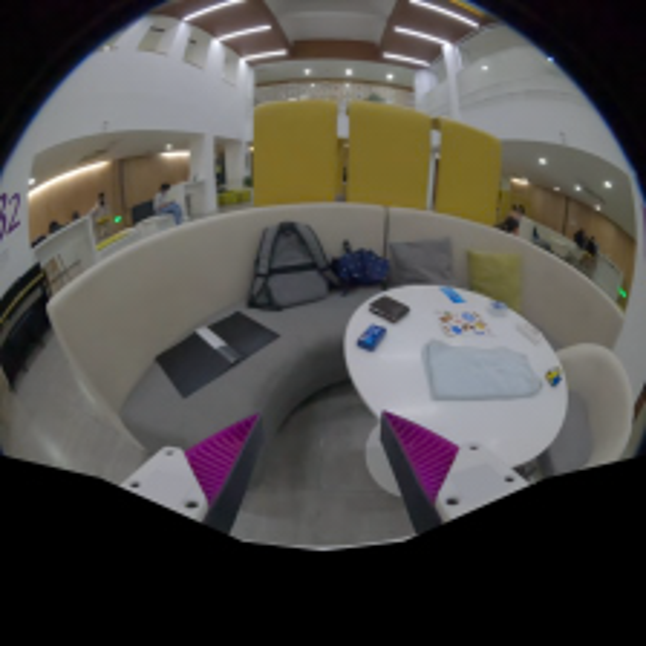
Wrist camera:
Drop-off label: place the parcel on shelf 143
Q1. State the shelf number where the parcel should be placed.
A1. Shelf 143

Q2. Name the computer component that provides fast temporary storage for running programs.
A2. RAM

Q3. Measure how much further back point (315, 131) is relative to point (506, 344). Report lengths in cm.
A3. 57.1 cm

Q4. Tell me the distance from the viewpoint to point (483, 232). Report lengths in cm.
A4. 134.2 cm

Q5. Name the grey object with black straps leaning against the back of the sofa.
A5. A backpack

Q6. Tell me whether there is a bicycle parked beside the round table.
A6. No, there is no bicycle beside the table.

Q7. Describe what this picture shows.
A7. A fisheye view of an indoor lounge shows a curved sofa with bags and cushions, a round white table holding a folded cloth and small items, and two magenta-padded gripper fingers in front.

Q8. Can you tell me whether point (445, 410) or the curved grey bench seat located at (174, 304) is closer to the camera?
A8. point (445, 410)

Q9. Calculate the distance from the curved grey bench seat located at (174, 304) to point (315, 131). Report lengths in cm.
A9. 131.7 cm

